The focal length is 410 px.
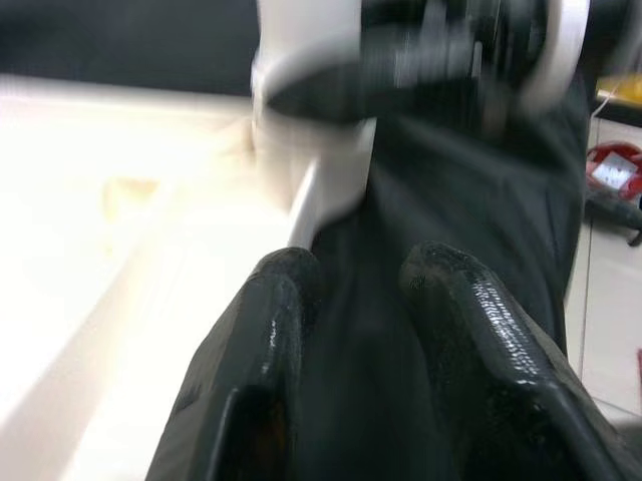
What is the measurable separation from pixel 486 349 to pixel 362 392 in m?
0.089

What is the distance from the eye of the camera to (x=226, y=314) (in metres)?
0.069

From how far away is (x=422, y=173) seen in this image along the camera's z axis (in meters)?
0.228

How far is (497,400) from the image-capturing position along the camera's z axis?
0.058 metres

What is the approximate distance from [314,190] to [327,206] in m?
0.018

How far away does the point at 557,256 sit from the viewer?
0.197 meters

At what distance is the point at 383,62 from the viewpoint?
0.131 meters

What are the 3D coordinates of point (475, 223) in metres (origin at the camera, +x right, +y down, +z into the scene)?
(0.074, -0.008, 0.203)

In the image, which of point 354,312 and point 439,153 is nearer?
point 354,312

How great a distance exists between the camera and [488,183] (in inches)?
8.66

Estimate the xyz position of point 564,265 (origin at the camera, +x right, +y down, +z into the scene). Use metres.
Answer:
(0.115, 0.012, 0.197)

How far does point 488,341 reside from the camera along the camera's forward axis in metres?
0.061

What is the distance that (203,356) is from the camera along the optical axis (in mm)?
63

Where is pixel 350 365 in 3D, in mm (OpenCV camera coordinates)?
(9, 45, 148)

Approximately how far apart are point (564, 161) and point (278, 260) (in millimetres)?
217

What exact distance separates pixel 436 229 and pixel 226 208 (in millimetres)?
108

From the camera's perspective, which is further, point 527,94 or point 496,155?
point 496,155

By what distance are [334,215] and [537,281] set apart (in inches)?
3.86

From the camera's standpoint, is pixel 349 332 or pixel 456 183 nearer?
pixel 349 332

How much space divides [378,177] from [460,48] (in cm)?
9.6

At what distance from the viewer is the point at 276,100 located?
0.149 metres
